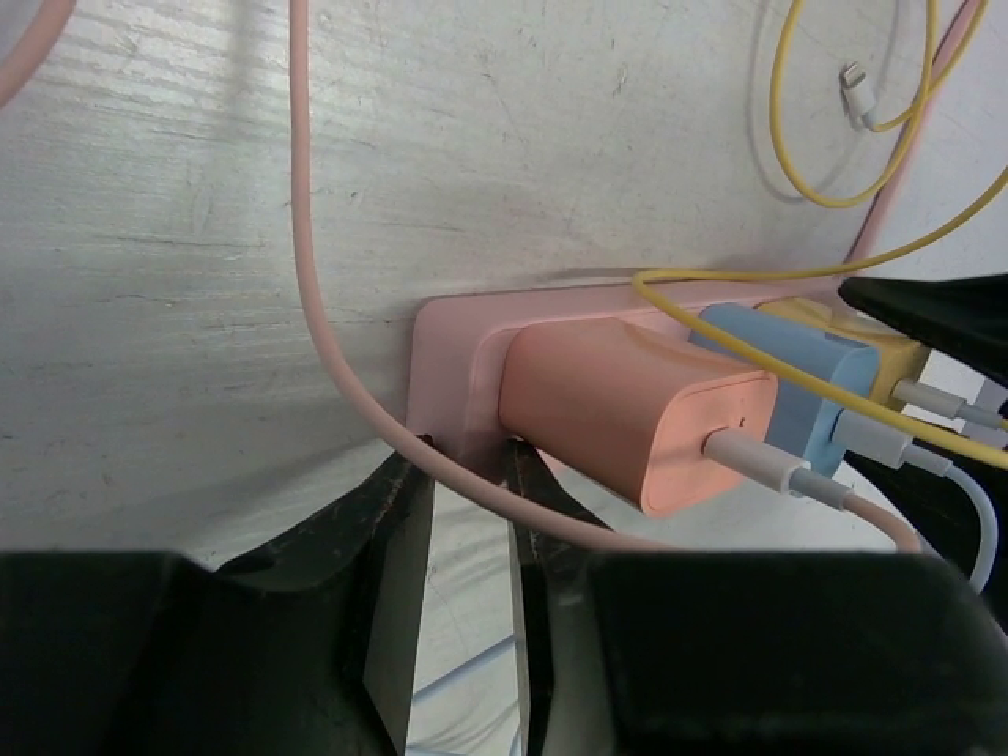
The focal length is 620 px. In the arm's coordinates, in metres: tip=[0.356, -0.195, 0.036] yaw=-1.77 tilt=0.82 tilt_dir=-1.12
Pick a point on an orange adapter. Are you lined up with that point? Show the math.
Orange adapter: pixel (621, 400)
Spot straight below the gripper: (470, 453)
Error right in the image ≈ 0.008 m
Error up in the image ≈ 0.025 m
Image right, in the arm's axes = (cos(yaw), sin(yaw)) = (cos(-1.77), sin(-1.77)) = (-0.198, -0.980)
Image up, in the arm's axes = (-sin(yaw), cos(yaw)) = (0.980, -0.198)
Move = error right × image right + error up × image up = 0.008 × (-0.198, -0.980) + 0.025 × (0.980, -0.198) = (0.023, -0.013) m
Target = tip + move = (0.356, -0.195) + (0.023, -0.013) = (0.379, -0.208) m
Length of the move = √(0.023² + (-0.013)²) = 0.026 m
Lined up (within 0.02 m)? 0.026 ≥ 0.02, so no
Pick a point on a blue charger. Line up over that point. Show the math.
Blue charger: pixel (804, 421)
Spot straight below the gripper: (470, 453)
Error right in the image ≈ 0.074 m
Error up in the image ≈ 0.002 m
Image right, in the arm's axes = (cos(yaw), sin(yaw)) = (cos(-1.77), sin(-1.77)) = (-0.198, -0.980)
Image up, in the arm's axes = (-sin(yaw), cos(yaw)) = (0.980, -0.198)
Move = error right × image right + error up × image up = 0.074 × (-0.198, -0.980) + 0.002 × (0.980, -0.198) = (-0.013, -0.073) m
Target = tip + move = (0.356, -0.195) + (-0.013, -0.073) = (0.343, -0.268) m
Length of the move = √((-0.013)² + (-0.073)²) = 0.074 m
Already lined up (within 0.02 m)? 0.074 ≥ 0.02, so no
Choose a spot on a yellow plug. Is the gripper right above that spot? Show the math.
Yellow plug: pixel (901, 355)
Spot straight below the gripper: (470, 453)
Error right in the image ≈ 0.121 m
Error up in the image ≈ 0.010 m
Image right, in the arm's axes = (cos(yaw), sin(yaw)) = (cos(-1.77), sin(-1.77)) = (-0.198, -0.980)
Image up, in the arm's axes = (-sin(yaw), cos(yaw)) = (0.980, -0.198)
Move = error right × image right + error up × image up = 0.121 × (-0.198, -0.980) + 0.010 × (0.980, -0.198) = (-0.014, -0.121) m
Target = tip + move = (0.356, -0.195) + (-0.014, -0.121) = (0.342, -0.316) m
Length of the move = √((-0.014)² + (-0.121)²) = 0.122 m
Lined up (within 0.02 m)? 0.122 ≥ 0.02, so no
